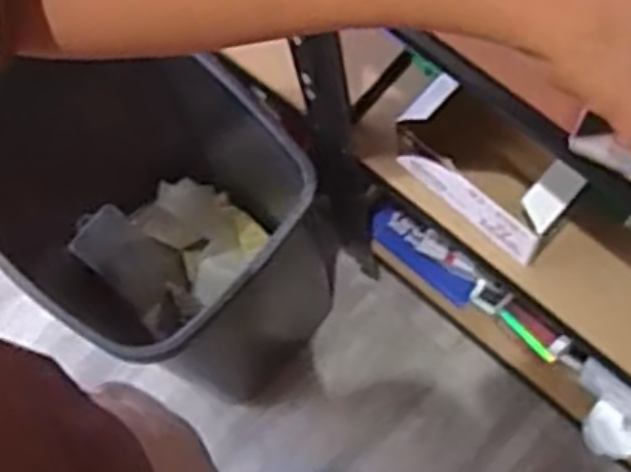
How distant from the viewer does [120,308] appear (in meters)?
1.40

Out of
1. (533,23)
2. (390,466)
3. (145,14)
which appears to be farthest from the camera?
(390,466)

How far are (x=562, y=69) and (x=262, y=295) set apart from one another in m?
0.96

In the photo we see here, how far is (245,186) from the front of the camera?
4.698ft

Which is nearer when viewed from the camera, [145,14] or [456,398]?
[145,14]

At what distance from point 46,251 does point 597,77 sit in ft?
3.52

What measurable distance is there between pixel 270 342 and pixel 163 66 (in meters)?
0.43

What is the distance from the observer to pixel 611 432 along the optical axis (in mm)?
1108

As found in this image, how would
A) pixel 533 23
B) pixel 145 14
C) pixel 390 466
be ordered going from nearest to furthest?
pixel 145 14 → pixel 533 23 → pixel 390 466

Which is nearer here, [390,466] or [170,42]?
[170,42]

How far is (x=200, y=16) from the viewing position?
1.253ft

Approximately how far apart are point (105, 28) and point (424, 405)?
1.05 meters

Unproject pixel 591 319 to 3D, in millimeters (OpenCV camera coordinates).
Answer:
(279, 84, 913)

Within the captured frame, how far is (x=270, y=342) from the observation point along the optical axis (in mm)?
1377

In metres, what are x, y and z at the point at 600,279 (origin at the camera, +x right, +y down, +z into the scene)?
(0.287, 0.043, 0.910)

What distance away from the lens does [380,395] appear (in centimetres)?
135.3

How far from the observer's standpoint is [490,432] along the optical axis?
131.4 centimetres

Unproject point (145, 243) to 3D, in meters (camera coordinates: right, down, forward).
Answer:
(-0.255, 0.013, 1.422)

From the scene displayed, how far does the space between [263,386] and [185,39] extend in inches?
40.25

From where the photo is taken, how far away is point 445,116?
2.815 feet

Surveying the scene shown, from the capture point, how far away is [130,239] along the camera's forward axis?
4.642ft

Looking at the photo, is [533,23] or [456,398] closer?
[533,23]

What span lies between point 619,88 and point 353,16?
146 millimetres
